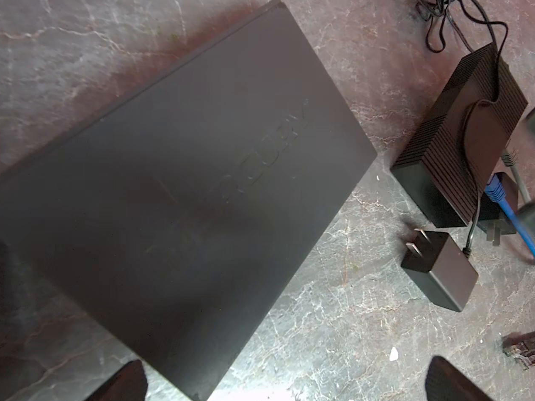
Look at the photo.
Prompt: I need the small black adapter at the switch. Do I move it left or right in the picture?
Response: Left.

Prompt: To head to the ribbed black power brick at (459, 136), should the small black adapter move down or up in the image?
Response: Up.

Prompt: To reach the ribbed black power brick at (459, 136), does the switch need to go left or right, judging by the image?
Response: Right.

